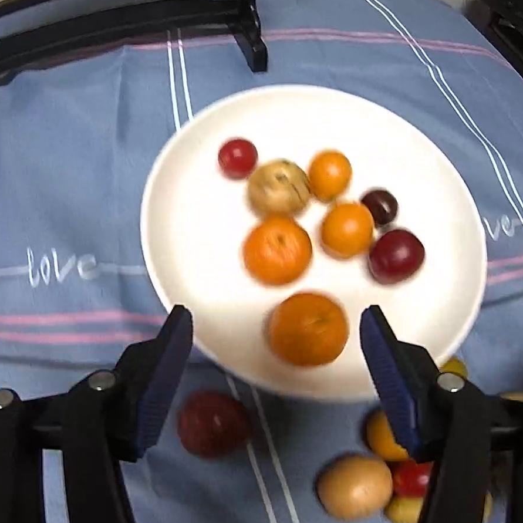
**Question:** If a wiper moved leftward across the whole photo, which would it pass later, the red apple at [212, 422] or the orange at [308, 329]?
**Answer:** The red apple.

**Question:** Placing cropped thumbnails of the orange at [308, 329] and the red apple at [212, 422] side by side in their original left-to-right order, which would be at the right end, the red apple at [212, 422] or the orange at [308, 329]?
**Answer:** The orange.

**Question:** Which thirds line would the black wooden stand at [99, 16] have to cross the centre of the frame to reach: right or left?
**Answer:** Right.

